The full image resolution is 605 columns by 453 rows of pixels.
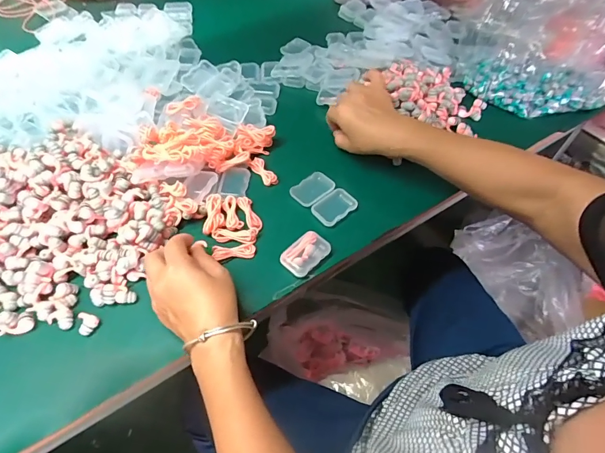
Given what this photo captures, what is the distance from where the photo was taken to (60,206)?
0.424 meters

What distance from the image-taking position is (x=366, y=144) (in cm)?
47.2

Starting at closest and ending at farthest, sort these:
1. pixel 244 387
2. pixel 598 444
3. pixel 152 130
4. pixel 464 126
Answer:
pixel 598 444 → pixel 244 387 → pixel 152 130 → pixel 464 126

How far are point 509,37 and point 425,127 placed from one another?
0.363 m

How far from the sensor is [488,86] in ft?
2.019

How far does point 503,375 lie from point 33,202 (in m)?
0.495

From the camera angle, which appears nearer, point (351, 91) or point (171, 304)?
point (171, 304)

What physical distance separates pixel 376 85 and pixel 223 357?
1.291 feet

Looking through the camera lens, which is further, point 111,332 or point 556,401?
point 111,332

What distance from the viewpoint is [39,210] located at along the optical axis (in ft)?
1.361

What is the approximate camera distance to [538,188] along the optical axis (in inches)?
16.05

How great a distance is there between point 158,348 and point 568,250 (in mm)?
432

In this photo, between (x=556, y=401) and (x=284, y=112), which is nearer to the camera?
(x=556, y=401)

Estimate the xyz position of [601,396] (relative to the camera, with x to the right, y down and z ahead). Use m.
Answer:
(0.175, 0.100, 0.222)

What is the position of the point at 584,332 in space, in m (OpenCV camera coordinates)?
(0.228, 0.086, 0.306)

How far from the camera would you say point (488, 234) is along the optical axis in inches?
35.10

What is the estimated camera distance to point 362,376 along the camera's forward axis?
1.901 ft

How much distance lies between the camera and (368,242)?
1.532ft

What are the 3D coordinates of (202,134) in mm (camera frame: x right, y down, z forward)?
(-129, -119, 489)

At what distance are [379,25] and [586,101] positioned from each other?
14.43 inches

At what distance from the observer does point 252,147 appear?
20.67 inches

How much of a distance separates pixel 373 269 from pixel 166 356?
1.600ft

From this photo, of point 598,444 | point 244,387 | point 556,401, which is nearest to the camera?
point 598,444
